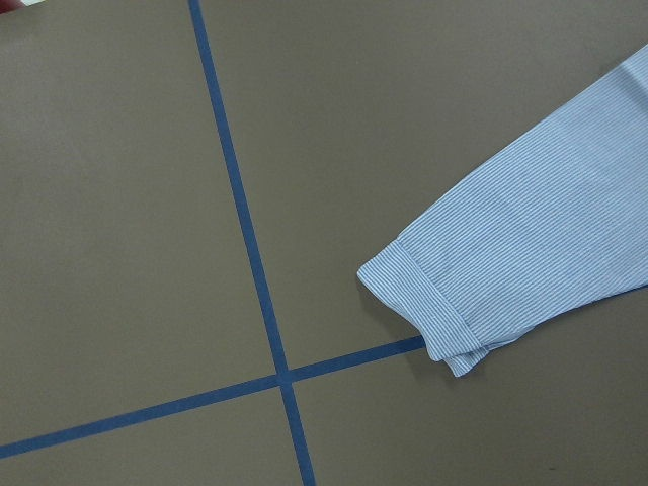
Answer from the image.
The direct distance between the surface at (34, 183) and the surface at (136, 455) works out to 25.4 cm.
The 3D distance between the surface at (362, 263) and the surface at (581, 124) comes to 21.8 cm.
A straight line from the surface at (45, 424) to the surface at (533, 363) would be 40.0 cm long.
The estimated depth of the surface at (45, 424) from the camera is 39.0 cm.
